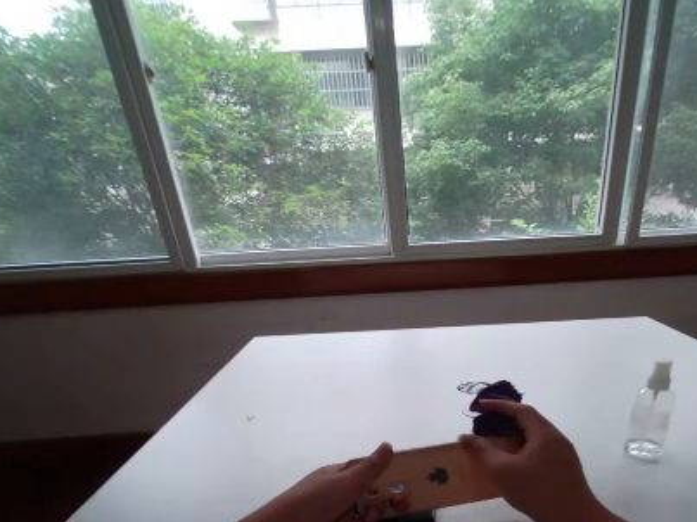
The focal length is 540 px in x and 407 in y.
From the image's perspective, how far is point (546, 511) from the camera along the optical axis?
33.8cm

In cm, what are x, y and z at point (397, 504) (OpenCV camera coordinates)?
(4.1, 27.6, 41.7)

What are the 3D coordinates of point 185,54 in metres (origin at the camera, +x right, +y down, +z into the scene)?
(-1.670, -2.730, 7.191)

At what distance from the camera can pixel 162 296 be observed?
201.3 cm

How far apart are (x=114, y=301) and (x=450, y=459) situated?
6.051 ft

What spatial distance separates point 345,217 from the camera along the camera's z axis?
8523 millimetres

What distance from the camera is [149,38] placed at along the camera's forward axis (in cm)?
711.0

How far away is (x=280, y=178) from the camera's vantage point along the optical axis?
29.807 ft

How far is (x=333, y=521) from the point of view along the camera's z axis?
1.310ft

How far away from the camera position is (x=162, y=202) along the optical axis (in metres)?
1.890

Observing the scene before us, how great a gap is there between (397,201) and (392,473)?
1.506 meters

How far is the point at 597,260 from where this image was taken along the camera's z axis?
6.423ft

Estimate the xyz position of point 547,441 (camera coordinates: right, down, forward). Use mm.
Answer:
(158, 182, 383)

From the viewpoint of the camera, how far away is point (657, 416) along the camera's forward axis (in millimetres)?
520
